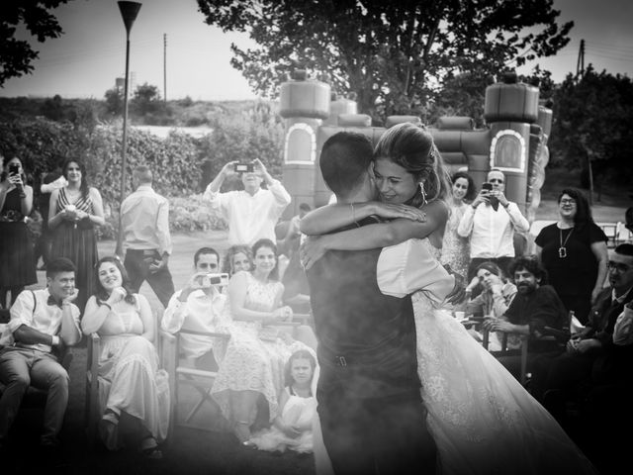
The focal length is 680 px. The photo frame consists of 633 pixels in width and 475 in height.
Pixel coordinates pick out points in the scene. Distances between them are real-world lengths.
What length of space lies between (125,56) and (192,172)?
9579 millimetres

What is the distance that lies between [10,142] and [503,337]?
9.86 metres

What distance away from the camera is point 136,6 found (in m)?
5.75

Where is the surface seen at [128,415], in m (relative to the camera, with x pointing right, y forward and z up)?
(-0.93, 3.36, -0.87)

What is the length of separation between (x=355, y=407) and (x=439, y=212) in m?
0.56

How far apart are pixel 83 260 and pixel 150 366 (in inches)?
87.5

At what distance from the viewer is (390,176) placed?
1796mm

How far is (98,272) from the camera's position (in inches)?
145

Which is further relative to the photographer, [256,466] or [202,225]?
[202,225]

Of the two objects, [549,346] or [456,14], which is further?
[456,14]

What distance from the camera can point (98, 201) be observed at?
538 cm

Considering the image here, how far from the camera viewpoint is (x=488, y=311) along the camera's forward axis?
4211 millimetres

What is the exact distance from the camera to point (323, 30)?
51.3 ft

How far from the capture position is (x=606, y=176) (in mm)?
20688

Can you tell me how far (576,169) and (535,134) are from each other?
14.7 meters

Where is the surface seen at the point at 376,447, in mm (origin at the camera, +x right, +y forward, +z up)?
(154, 1754, -541)

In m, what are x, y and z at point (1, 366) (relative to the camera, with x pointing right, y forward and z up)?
(-1.51, 3.26, -0.62)

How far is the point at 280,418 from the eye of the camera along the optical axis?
359cm

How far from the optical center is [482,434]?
5.85ft

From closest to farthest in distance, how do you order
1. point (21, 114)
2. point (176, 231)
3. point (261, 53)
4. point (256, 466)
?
point (256, 466)
point (21, 114)
point (176, 231)
point (261, 53)

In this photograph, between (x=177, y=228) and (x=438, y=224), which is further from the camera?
(x=177, y=228)

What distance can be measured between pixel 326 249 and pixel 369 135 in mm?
6944

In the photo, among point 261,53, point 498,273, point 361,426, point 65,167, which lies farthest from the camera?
point 261,53
